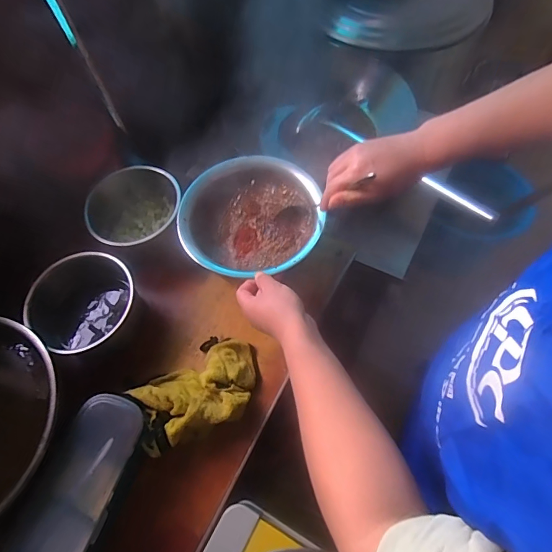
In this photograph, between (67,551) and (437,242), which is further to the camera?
(437,242)

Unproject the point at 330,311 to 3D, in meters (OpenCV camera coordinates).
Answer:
(0.162, 0.105, 1.169)

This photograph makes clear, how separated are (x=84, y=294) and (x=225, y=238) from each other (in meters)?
0.239

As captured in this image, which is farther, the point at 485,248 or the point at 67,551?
the point at 485,248

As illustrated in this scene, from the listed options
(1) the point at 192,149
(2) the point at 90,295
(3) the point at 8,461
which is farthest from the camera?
(1) the point at 192,149

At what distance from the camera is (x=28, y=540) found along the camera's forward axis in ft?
1.450

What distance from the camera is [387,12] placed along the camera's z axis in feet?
3.287

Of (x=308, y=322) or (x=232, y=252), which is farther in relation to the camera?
(x=232, y=252)

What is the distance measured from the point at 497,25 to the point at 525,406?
195.2cm

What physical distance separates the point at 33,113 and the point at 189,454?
566 millimetres

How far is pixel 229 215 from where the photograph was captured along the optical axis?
0.626 m

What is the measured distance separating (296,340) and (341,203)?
16.5 cm

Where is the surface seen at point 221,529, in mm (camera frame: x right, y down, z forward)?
(-61, 287, 447)

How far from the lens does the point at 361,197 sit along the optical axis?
0.449 m

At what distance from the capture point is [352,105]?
0.898 meters

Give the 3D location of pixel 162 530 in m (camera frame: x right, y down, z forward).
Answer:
(-0.143, 0.321, 0.498)

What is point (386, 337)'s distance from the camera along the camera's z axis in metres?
1.168

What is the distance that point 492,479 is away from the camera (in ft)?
0.744

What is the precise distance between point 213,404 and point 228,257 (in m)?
0.213

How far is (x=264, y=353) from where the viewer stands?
0.591 metres

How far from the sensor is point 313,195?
590 millimetres

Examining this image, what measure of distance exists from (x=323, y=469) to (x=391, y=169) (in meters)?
0.304

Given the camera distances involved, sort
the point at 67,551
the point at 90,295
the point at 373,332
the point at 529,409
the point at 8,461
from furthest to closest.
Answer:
1. the point at 373,332
2. the point at 90,295
3. the point at 8,461
4. the point at 67,551
5. the point at 529,409
